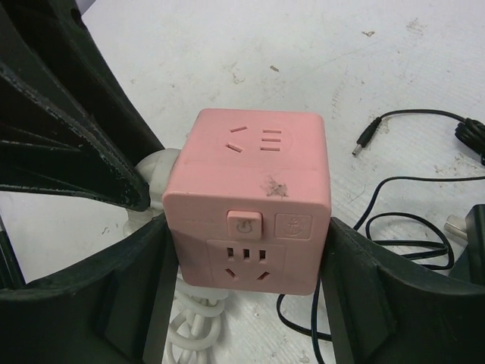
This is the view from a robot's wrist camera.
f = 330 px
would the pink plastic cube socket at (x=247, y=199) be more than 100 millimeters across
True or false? false
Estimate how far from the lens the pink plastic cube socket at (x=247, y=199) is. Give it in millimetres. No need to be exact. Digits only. 110
